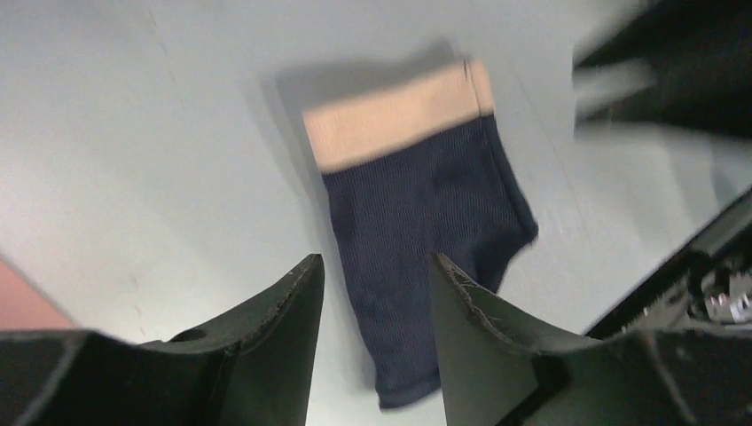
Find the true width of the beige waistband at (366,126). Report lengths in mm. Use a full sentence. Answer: The real width of the beige waistband at (366,126) is roughly 39 mm.
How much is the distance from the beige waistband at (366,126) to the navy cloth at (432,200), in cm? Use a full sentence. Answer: A straight line from the beige waistband at (366,126) to the navy cloth at (432,200) would be 7.7 cm long.
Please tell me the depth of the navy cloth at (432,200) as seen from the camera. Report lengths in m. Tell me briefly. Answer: The depth of the navy cloth at (432,200) is 0.282 m.
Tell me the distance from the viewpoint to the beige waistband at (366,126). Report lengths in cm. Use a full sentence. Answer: The beige waistband at (366,126) lies at roughly 24.2 cm from the camera.
